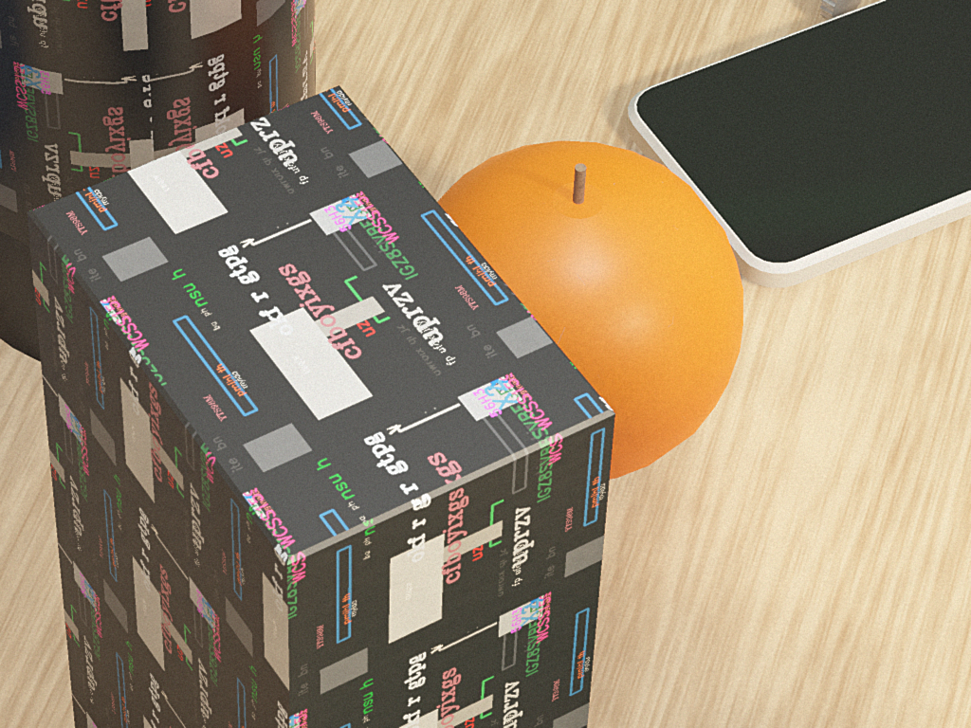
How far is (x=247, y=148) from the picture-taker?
0.658 meters

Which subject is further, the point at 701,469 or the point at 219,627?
the point at 701,469

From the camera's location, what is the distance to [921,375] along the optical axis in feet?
2.784

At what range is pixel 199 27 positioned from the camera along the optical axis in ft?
2.504

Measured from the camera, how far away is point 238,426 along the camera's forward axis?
2.014 feet

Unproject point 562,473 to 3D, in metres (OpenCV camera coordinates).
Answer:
(0.013, 0.019, 0.623)

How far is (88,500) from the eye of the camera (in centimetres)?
68.6

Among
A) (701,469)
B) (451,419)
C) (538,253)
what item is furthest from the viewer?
(701,469)

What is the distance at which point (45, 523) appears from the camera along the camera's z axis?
811mm

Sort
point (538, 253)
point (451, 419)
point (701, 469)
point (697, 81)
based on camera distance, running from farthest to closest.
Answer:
point (697, 81) > point (701, 469) > point (538, 253) > point (451, 419)

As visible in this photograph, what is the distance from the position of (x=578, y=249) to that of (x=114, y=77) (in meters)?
0.106

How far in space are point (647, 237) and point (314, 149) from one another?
0.455ft

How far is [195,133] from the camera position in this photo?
0.786 metres

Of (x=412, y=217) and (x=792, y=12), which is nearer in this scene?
(x=412, y=217)

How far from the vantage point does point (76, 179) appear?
31.15 inches

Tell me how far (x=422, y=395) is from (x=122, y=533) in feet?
0.273

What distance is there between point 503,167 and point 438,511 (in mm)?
199

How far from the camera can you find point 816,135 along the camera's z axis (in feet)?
2.918

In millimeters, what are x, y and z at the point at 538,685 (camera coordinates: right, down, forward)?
(10, 60, 668)

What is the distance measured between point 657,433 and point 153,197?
177 millimetres

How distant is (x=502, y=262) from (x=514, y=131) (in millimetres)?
127

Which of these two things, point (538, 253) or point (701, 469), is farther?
point (701, 469)

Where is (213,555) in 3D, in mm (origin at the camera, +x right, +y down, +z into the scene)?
(-48, 34, 629)
